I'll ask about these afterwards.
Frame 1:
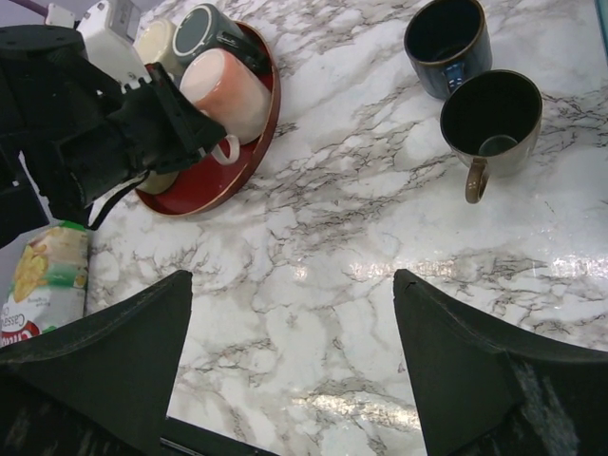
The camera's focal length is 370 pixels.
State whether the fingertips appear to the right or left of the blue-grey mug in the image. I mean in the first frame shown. left
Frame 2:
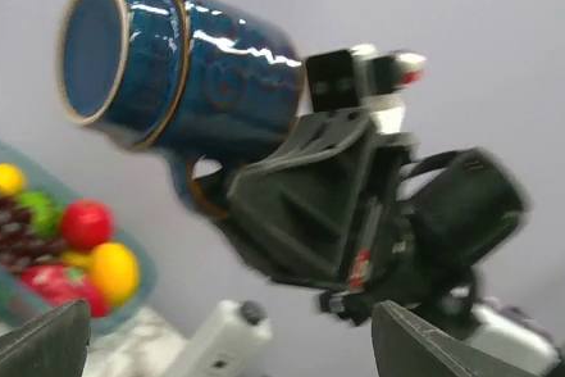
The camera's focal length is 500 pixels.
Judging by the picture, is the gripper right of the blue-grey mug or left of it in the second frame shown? right
